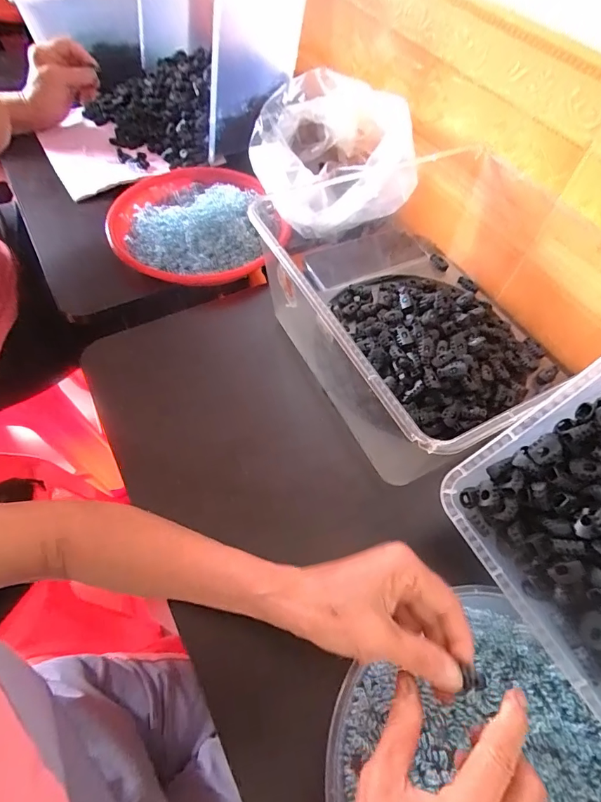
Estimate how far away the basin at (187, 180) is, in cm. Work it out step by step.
Endpoints: (105, 228), (291, 228)
True size ≈ 25.0 cm
Size in the image = 291 - 105 = 186 px
Focal length ≈ 420 px
Depth = focal length * true size / size in the image = 420 * 25.0 / 186 = 56.5 cm
